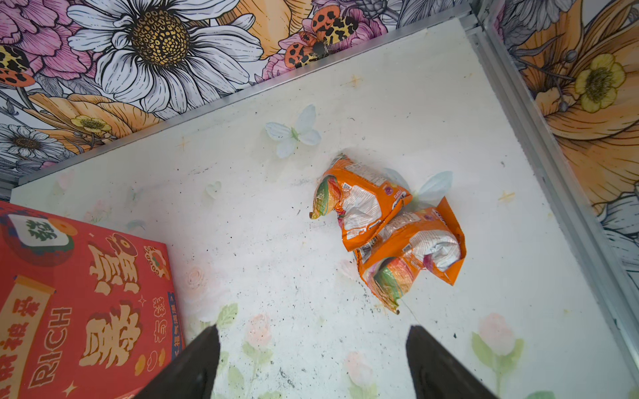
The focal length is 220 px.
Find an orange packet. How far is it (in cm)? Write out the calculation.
Location: (353, 190)
Edges: (325, 173), (384, 226)
Span in pixels = sqrt((384 - 325)^2 + (226 - 173)^2) = 79 px
Actual span: about 10.9 cm
Distance = focal length * actual span / span in pixels = 220 * 10.9 / 79 = 30.4 cm
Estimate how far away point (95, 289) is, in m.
0.251
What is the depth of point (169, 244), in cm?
43.3
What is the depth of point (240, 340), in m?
0.361
